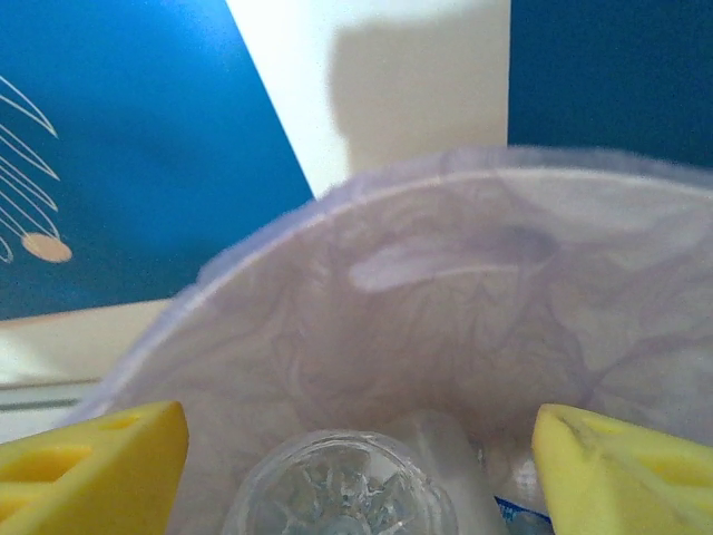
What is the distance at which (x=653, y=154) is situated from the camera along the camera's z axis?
0.834ft

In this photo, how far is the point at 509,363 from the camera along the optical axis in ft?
0.815

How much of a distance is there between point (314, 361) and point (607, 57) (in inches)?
8.02

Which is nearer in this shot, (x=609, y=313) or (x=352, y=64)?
(x=609, y=313)

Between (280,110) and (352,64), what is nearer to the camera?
(352,64)

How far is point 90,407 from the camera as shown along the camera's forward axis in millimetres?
136

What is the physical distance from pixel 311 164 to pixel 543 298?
0.501 feet

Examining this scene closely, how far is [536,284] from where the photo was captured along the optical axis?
19.6cm

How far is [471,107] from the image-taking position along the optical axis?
23.3 centimetres

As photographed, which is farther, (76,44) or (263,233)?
(76,44)

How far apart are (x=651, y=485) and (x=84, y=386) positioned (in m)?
0.621

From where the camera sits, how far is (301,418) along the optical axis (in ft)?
0.739

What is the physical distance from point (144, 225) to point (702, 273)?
12.69 inches

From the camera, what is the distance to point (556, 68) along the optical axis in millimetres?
214

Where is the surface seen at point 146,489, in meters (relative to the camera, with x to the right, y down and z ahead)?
(-0.038, 0.040, 0.078)

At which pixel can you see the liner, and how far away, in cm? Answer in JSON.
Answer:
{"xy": [468, 336], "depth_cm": 23.5}

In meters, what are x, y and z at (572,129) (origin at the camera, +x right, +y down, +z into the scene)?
(0.122, -0.077, 0.242)

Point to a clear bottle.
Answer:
(334, 496)

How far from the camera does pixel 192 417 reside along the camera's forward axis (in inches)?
6.48
